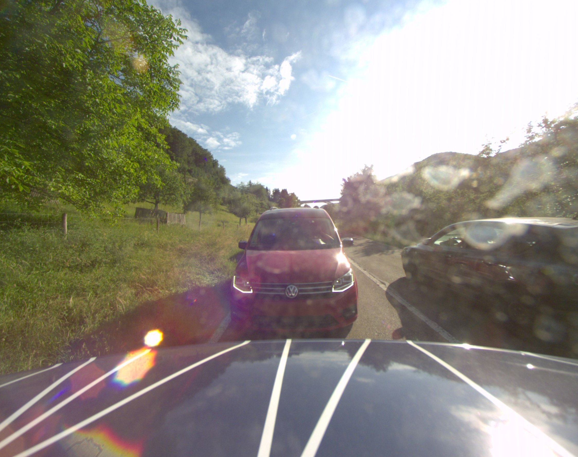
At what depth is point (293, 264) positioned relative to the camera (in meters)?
3.39

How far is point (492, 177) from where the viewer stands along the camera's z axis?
57.1ft

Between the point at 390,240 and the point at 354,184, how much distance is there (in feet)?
57.0

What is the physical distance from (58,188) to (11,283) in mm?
3798

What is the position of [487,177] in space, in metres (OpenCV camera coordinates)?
(15.73, -4.03, 18.41)

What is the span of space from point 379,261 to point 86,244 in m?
9.13

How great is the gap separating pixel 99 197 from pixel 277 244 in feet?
20.1

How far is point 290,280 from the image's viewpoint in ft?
9.67

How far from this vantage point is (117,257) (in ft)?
21.6

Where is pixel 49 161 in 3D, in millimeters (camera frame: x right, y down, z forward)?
(-6711, -1884, 6545)

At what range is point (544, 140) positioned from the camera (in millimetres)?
7905

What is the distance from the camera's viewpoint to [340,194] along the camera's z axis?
108 ft

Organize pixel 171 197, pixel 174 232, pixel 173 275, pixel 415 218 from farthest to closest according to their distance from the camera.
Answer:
pixel 171 197
pixel 415 218
pixel 174 232
pixel 173 275

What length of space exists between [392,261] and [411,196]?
9141 millimetres

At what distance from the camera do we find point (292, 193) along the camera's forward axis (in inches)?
2637

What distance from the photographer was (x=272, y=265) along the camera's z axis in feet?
11.0

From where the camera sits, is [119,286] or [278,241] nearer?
[278,241]

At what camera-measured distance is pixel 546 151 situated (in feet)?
26.1

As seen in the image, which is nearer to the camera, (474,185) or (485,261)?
(485,261)

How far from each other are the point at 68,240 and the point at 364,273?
8.11 meters

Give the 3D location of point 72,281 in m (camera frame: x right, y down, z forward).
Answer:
(-4.59, 1.13, 5.02)

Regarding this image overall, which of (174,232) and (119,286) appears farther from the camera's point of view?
(174,232)

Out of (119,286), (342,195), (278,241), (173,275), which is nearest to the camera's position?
(278,241)
